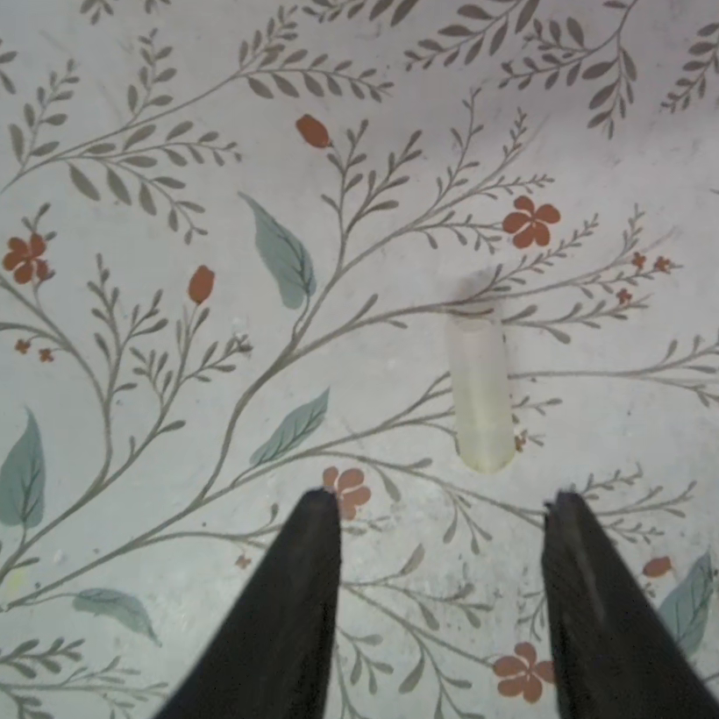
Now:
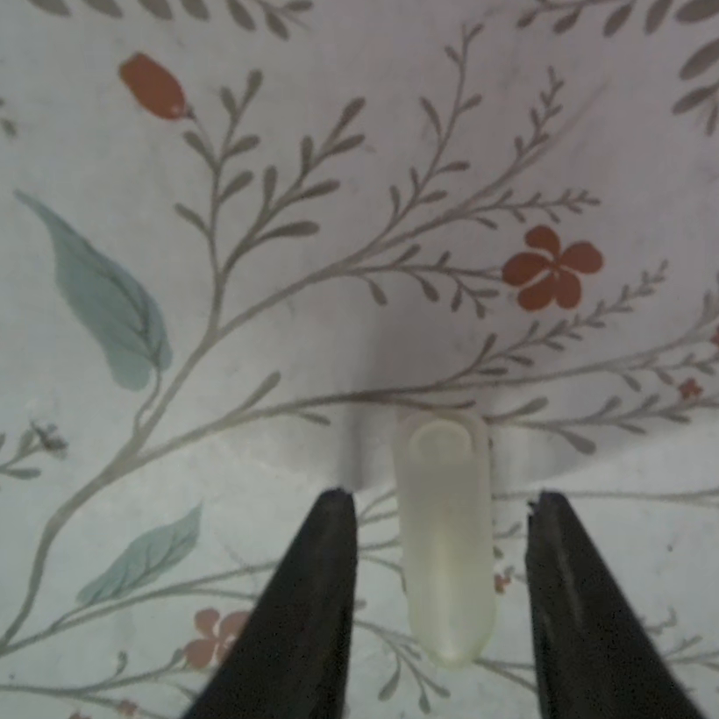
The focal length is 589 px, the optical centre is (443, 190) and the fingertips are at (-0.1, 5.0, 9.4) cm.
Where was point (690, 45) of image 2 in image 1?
[592, 90]
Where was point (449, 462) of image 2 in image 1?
[479, 343]
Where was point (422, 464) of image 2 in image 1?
[465, 348]
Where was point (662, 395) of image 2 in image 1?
[607, 300]
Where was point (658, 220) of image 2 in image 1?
[589, 189]
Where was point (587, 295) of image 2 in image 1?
[553, 237]
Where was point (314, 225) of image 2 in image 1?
[395, 202]
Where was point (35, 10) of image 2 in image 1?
[256, 96]
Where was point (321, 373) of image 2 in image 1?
[401, 293]
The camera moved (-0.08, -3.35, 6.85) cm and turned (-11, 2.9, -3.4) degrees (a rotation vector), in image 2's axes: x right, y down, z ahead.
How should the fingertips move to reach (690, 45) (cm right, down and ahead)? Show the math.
In image 1: (592, 90)
Lens distortion: small
Without the rotation = (592, 90) rotated by (11, -2.9, 3.4) degrees = (577, -21)
Shift in x = 577 - 690 = -113 px
Pixels from centre = 577 - 443 = 134 px
Depth = (focal length * move right - pixels from centre * move ahead) / shift = (589 * (-0.08) - 134 * 6.85) / (-113) = (-47.12 - 917.9) / (-113) = -965.02 / (-113) = 8.5 cm
Right of the camera = (x - centre x) * depth / focal length = (690 - 443) * 8.5 / 589 = 3.6 cm
Down from the camera = (y - centre y) * depth / focal length = (45 - 190) * 8.5 / 589 = -2.1 cm
From the fingertips = (right, down, depth) - fingertips = (3.6, -2.1, 8.5) - (-0.1, 5.0, 9.4) = (3.7, -7.1, -0.9) cm
Between the fingers? no
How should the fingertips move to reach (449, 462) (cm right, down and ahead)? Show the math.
In image 1: (479, 343)
Lens distortion: small
Without the rotation = (479, 343) rotated by (11, -2.9, 3.4) degrees = (443, 227)
Shift in y = 227 - 462 = -235 px
Pixels from centre = 227 - 190 = 37 px
Depth = (focal length * move down - pixels from centre * move ahead) / shift = (589 * (-3.35) - 37 * 6.85) / (-235) = (-1973.15 - 253.45) / (-235) = -2226.6 / (-235) = 9.5 cm
Right of the camera: about 0.1 cm
Down from the camera: about 4.1 cm
From the fingertips = (right, down, depth) - fingertips = (0.1, 4.1, 9.5) - (-0.1, 5.0, 9.4) = (0.2, -0.9, 0.1) cm
Between the fingers? yes
